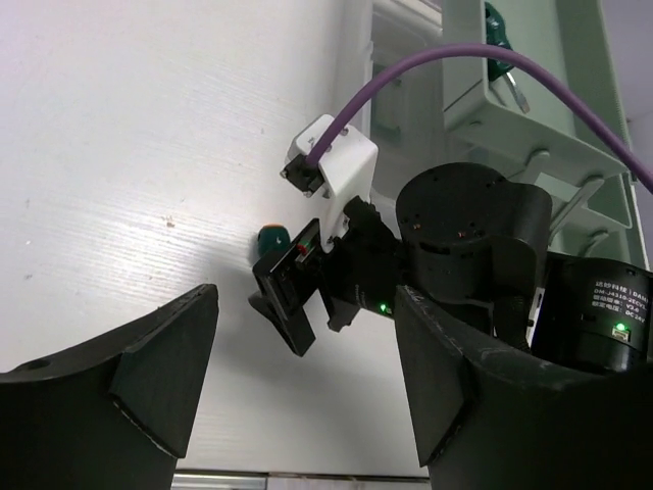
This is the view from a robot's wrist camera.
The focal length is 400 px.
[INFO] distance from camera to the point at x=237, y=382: 37 cm
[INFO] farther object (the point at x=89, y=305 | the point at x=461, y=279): the point at x=89, y=305
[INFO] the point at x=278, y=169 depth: 45 cm
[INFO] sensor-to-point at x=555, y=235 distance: 44 cm
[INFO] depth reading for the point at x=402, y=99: 57 cm
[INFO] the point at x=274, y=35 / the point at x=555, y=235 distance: 41 cm
